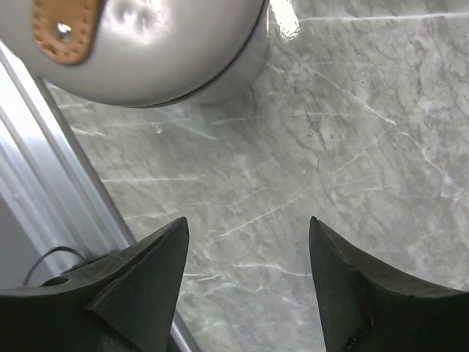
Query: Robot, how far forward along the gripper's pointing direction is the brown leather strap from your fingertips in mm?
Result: 24 mm.
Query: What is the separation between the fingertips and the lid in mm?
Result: 84 mm.
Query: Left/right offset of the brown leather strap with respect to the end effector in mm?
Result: 59 mm left.
